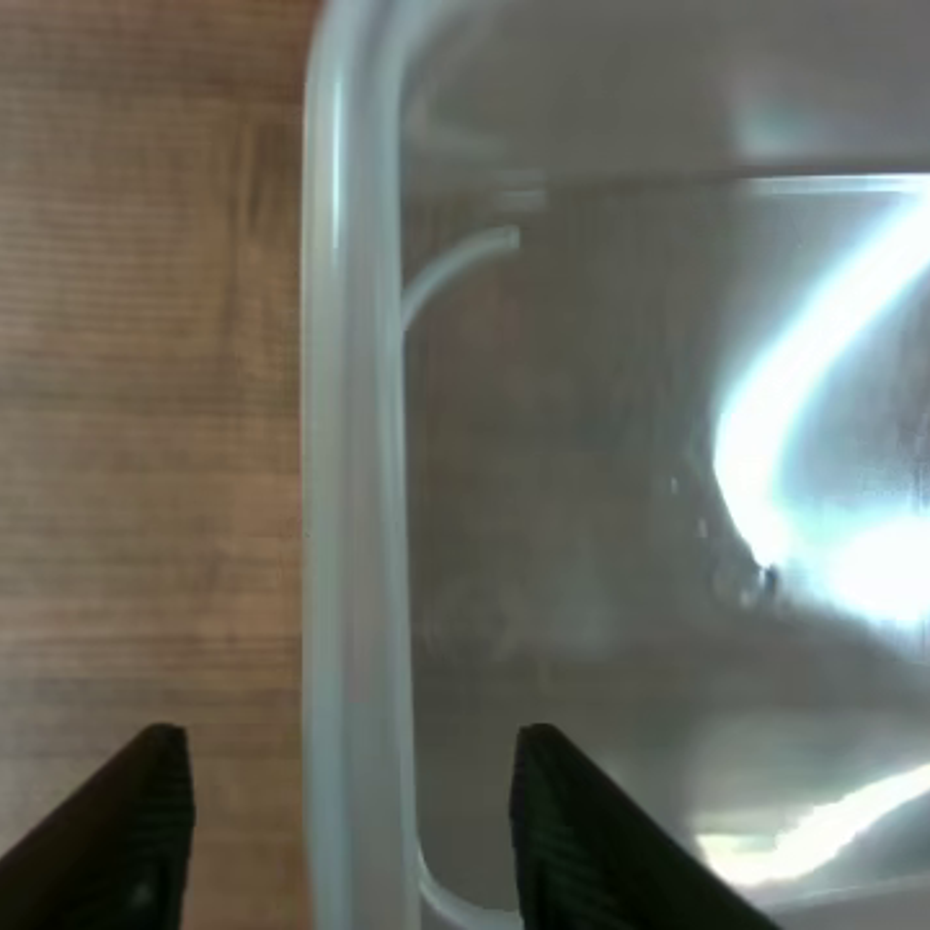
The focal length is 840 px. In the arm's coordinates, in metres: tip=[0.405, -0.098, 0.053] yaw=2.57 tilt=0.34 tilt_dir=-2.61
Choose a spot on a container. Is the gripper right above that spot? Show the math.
Container: pixel (747, 337)
Going straight down, the gripper lands at: (298, 593)
Error right in the image ≈ 0.088 m
Error up in the image ≈ 0.048 m
Image right, in the arm's axes = (cos(yaw), sin(yaw)) = (cos(2.57), sin(2.57)) = (-0.841, 0.541)
Image up, in the arm's axes = (-sin(yaw), cos(yaw)) = (-0.541, -0.841)
Move = error right · image right + error up · image up = 0.088 · (-0.841, 0.541) + 0.048 · (-0.541, -0.841) = (-0.100, 0.007) m
Target = tip + move = (0.405, -0.098) + (-0.100, 0.007) = (0.305, -0.091) m
Distance to move = √((-0.100)² + 0.007²) = 0.100 m
Lined up (within 0.02 m)? 0.100 ≥ 0.02, so no
